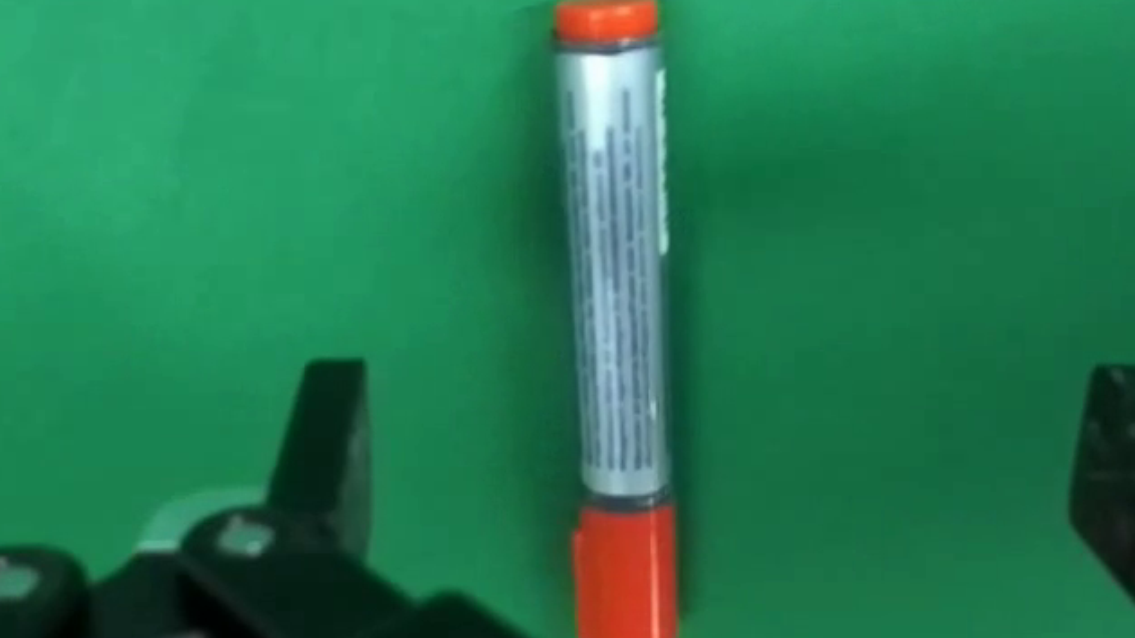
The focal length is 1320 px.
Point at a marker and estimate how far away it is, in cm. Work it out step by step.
Position in the image: (609, 22)
Opposite edges: (576, 331), (664, 328)
Size in the image = √((664 - 576)² + (331 - 328)²) = 88 px
True size ≈ 1.5 cm
Distance = focal length × true size / size in the image = 1320 × 1.5 / 88 = 22.5 cm
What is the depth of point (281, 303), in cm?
24.8
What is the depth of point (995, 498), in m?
0.258
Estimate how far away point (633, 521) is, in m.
0.244
